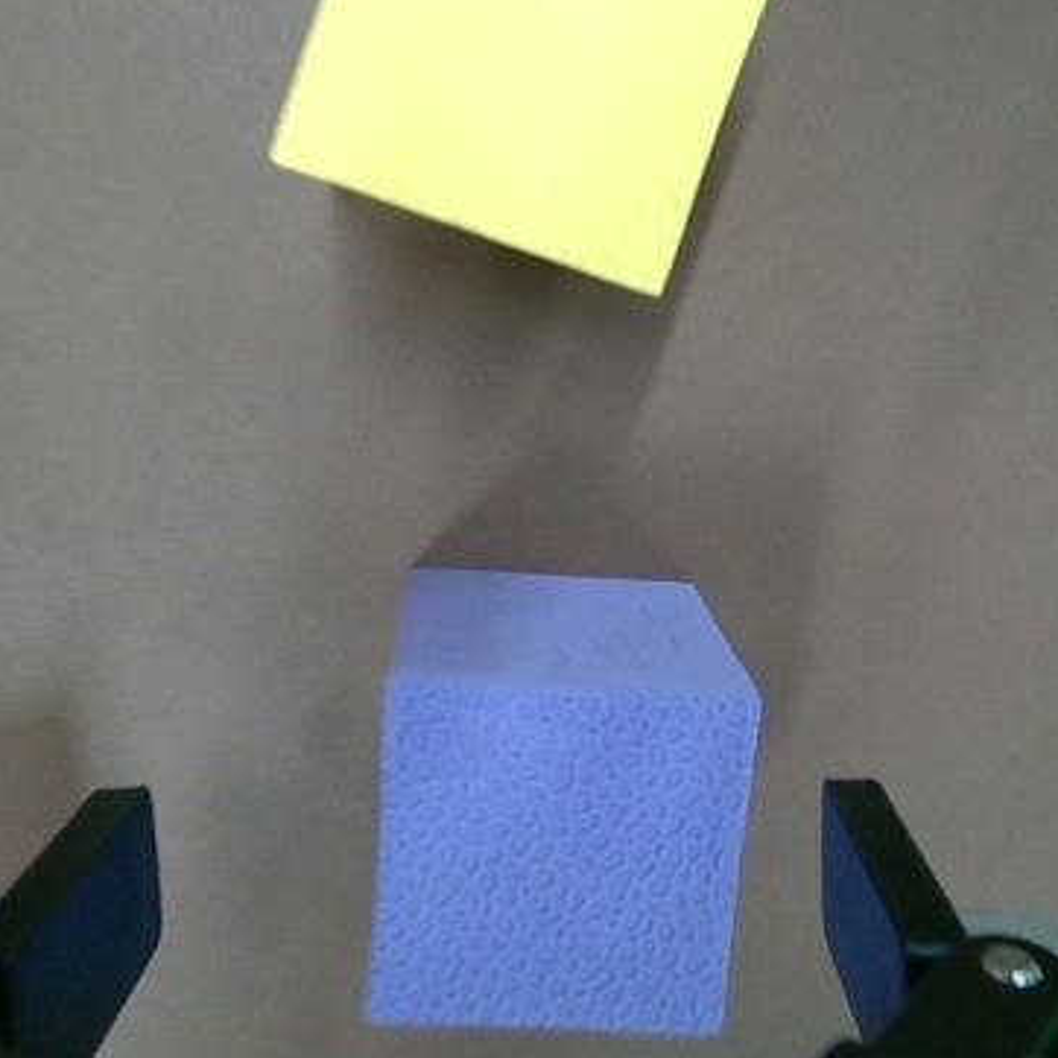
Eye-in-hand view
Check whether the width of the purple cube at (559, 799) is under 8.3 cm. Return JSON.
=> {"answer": true}
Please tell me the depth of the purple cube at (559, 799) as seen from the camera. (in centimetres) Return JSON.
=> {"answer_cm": 17}
